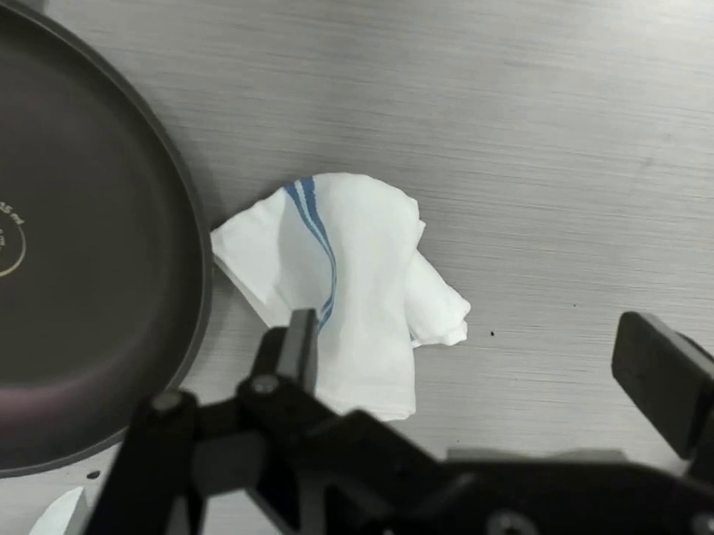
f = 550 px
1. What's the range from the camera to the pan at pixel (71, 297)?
Somewhere near 386 mm.
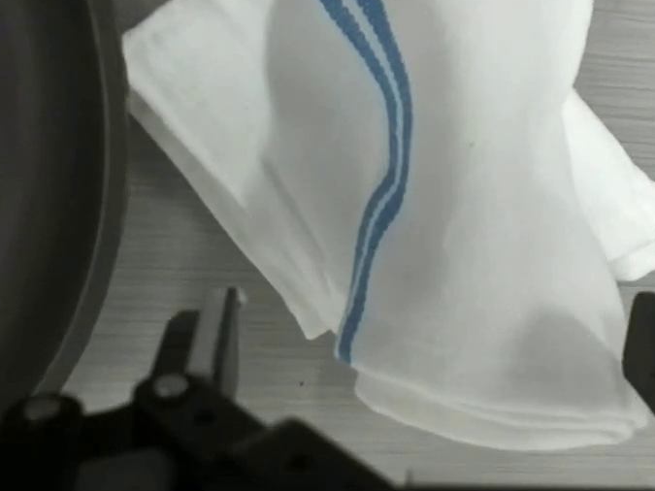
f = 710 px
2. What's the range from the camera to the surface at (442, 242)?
Somewhere near 187 mm.
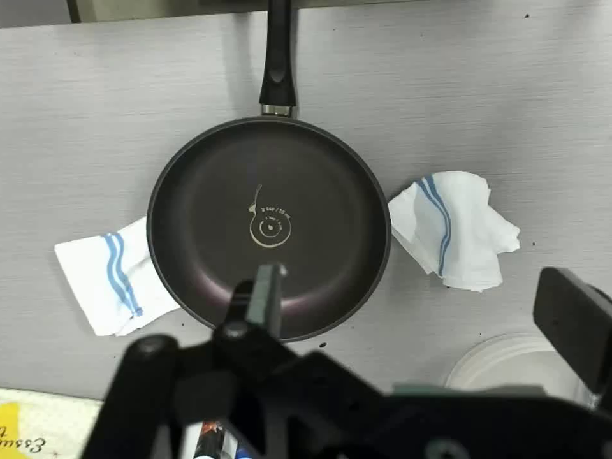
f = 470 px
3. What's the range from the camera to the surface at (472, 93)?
Somewhere near 585 mm.
